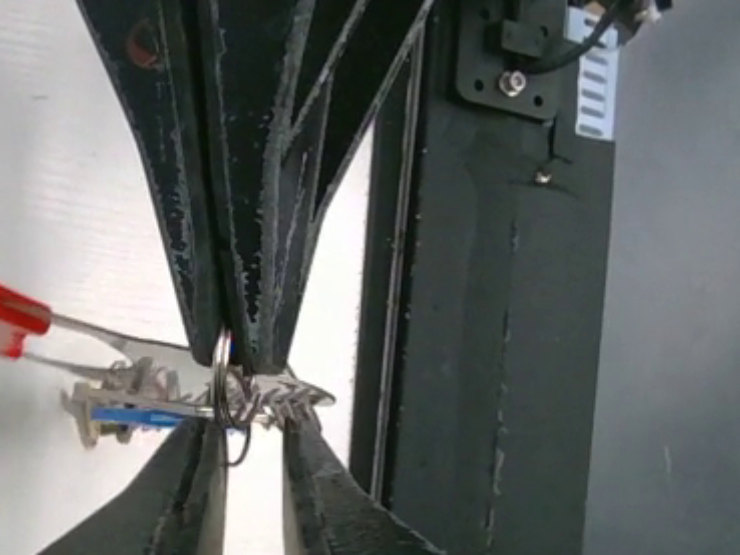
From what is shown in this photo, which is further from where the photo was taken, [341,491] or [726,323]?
[726,323]

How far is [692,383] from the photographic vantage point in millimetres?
562

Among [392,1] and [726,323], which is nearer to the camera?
[392,1]

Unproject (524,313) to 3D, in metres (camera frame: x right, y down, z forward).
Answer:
(0.085, 0.021, 0.502)

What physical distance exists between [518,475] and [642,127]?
0.225 metres

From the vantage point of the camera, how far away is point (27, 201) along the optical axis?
374mm

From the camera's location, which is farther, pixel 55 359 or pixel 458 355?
pixel 458 355

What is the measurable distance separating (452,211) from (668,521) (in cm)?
23.9

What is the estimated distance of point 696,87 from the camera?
57.9 cm

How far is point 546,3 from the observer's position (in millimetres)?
514

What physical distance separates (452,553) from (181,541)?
0.407m

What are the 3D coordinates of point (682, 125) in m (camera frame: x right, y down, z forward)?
(0.191, -0.093, 0.571)

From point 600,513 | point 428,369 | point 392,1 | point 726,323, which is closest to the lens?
point 392,1

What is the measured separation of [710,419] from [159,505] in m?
0.530

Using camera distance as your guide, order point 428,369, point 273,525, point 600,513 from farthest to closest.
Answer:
point 600,513, point 428,369, point 273,525

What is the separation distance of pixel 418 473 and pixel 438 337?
73mm

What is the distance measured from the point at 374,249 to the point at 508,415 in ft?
0.396

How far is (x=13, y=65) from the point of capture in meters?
0.375

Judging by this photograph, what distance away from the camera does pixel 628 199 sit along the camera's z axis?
546mm

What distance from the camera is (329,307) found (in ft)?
1.453

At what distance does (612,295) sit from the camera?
0.535 meters

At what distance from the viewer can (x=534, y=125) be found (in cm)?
51.3

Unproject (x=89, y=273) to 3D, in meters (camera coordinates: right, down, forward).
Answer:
(-0.128, -0.002, 0.385)
